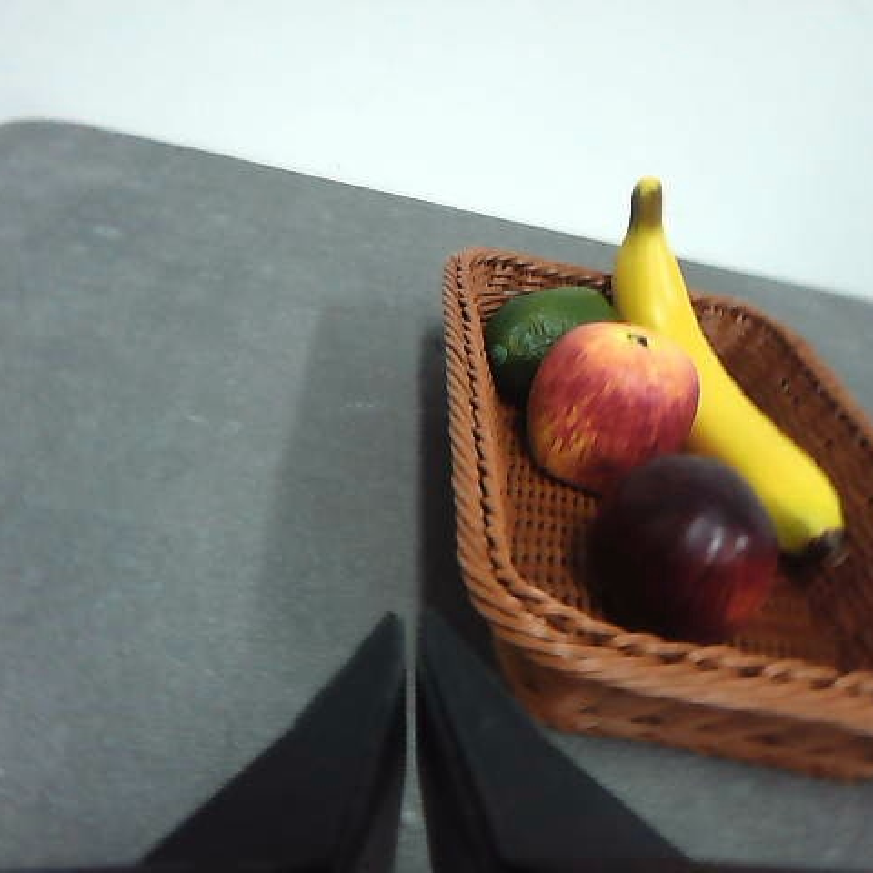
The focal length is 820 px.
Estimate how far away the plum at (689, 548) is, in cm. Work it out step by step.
True span ≈ 6.4 cm
Opposite edges: (591, 522), (775, 572)
Span in pixels = √((775 - 591)² + (572 - 522)²) = 191 px
Distance = focal length × true span / span in pixels = 820 × 6.4 / 191 = 27.5 cm
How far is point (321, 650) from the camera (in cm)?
27.2
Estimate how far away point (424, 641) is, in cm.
11.1
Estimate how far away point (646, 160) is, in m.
0.69
